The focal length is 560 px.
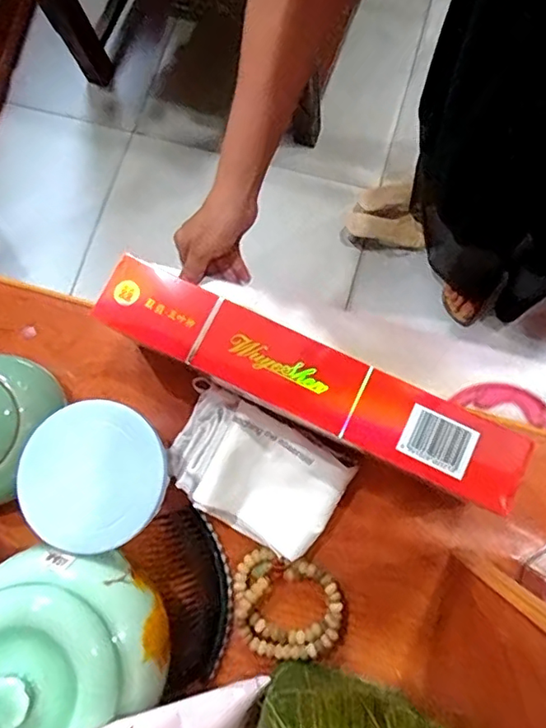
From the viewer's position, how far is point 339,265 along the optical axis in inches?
46.04

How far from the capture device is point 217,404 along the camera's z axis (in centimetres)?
40.8

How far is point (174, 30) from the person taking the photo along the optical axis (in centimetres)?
122.0

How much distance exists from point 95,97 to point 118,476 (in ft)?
3.793

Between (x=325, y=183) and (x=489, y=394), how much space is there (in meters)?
0.842

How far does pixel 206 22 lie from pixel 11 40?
0.442 meters

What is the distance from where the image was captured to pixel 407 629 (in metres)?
0.397

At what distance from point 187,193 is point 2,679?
3.557 ft

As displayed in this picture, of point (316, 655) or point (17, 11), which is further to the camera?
point (17, 11)

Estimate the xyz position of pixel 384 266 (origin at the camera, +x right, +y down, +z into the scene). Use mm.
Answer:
(235, -208, 1155)

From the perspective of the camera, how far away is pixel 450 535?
408 millimetres

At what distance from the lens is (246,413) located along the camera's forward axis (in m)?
0.394

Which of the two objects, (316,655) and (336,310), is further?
(336,310)

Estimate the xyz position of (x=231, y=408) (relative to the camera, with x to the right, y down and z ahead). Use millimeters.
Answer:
(-30, 31, 402)

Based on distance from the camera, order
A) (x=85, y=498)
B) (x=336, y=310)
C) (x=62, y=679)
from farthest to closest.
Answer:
(x=336, y=310) → (x=85, y=498) → (x=62, y=679)

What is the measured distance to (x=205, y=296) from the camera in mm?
359

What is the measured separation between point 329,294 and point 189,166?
1.435 ft

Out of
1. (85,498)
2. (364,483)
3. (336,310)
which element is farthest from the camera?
(336,310)

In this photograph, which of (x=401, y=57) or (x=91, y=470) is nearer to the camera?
(x=91, y=470)

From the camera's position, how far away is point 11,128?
122.7 cm

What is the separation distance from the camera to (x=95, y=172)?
1.254 m

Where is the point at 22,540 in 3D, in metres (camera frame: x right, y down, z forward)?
(-0.187, 0.131, 0.437)

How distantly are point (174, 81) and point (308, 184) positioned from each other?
396 mm
